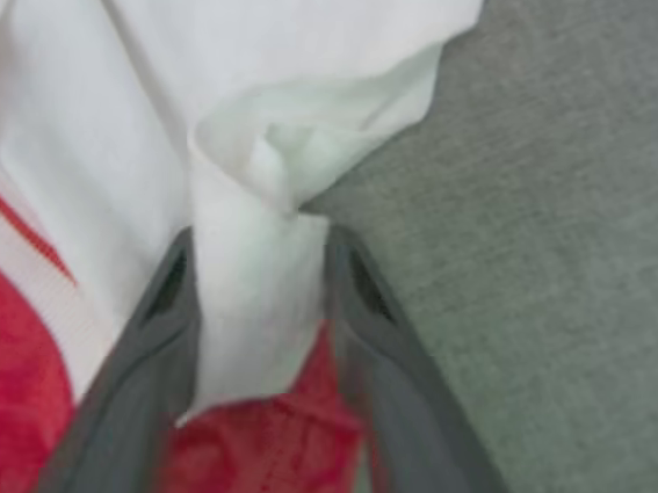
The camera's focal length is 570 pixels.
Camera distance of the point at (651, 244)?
approximately 0.119 m
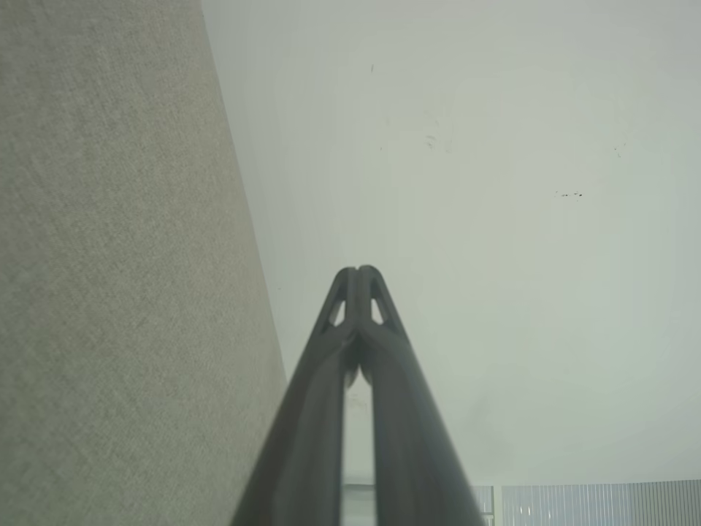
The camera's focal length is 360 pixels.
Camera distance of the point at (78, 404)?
approximately 0.174 m
